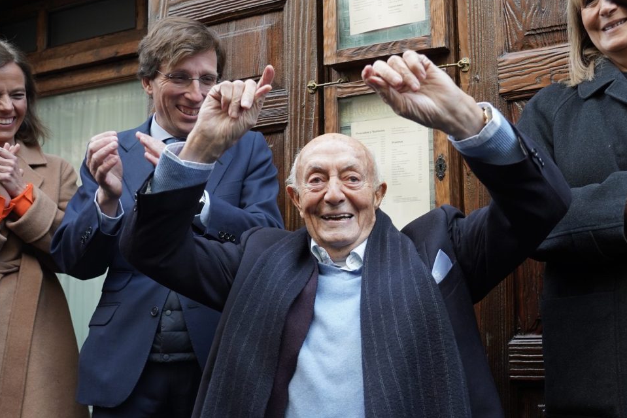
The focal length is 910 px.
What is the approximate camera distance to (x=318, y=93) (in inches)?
144

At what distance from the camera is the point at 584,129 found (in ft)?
7.87

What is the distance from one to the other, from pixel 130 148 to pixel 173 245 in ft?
2.87

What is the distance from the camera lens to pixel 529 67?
10.4ft

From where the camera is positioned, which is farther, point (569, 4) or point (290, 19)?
point (290, 19)

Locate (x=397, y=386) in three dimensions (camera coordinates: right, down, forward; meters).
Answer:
(0.21, 0.44, 2.25)

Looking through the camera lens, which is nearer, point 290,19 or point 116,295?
point 116,295

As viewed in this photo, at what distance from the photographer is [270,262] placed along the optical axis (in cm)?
255

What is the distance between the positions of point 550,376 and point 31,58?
13.3ft

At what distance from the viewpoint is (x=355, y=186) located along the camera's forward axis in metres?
2.58

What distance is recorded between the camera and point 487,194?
10.6 feet

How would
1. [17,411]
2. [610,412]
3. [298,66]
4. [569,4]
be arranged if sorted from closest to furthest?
1. [610,412]
2. [569,4]
3. [17,411]
4. [298,66]

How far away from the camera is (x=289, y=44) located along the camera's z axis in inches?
148

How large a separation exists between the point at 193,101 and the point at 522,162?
4.74 ft

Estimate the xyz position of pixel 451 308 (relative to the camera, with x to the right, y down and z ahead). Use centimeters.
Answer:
(37, 27, 242)

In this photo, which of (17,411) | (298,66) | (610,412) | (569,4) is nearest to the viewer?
(610,412)

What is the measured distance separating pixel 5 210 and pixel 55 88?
2.39 m

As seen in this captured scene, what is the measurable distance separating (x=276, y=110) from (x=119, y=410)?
1.43m

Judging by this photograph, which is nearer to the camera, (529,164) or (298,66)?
(529,164)

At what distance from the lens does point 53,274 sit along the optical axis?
3.32m

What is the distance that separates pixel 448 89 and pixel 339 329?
2.28 ft

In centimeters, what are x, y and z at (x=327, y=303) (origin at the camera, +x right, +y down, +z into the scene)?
(4, 26, 250)

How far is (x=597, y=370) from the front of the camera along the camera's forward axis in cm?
219
